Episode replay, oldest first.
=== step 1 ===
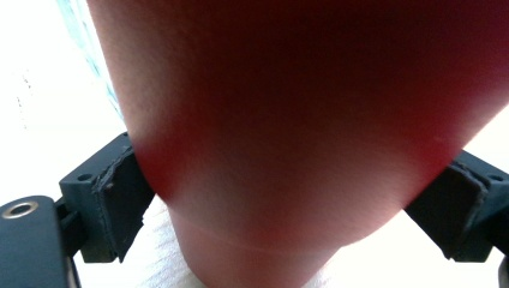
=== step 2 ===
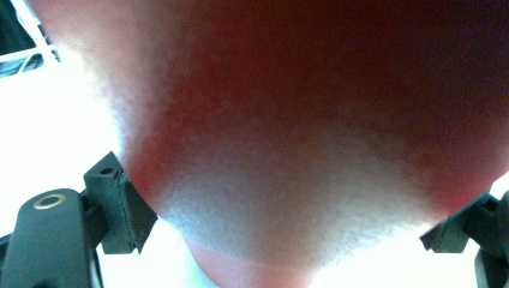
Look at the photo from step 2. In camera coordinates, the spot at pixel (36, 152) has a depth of 21.6cm.
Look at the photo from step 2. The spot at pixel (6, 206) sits 18.0cm from the camera.
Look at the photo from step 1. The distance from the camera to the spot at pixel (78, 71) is 21.6cm.
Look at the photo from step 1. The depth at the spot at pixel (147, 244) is 12.7cm.
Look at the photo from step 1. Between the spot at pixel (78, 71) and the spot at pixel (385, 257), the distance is 25.9cm.
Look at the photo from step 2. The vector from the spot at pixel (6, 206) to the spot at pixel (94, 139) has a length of 7.4cm.
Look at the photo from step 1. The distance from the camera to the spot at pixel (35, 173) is 14.6cm.
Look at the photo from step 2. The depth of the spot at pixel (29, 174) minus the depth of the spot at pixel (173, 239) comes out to 3.7cm.
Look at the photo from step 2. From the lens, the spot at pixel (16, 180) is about 19.5cm away.
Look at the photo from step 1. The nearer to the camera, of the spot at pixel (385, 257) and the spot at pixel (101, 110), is the spot at pixel (385, 257).
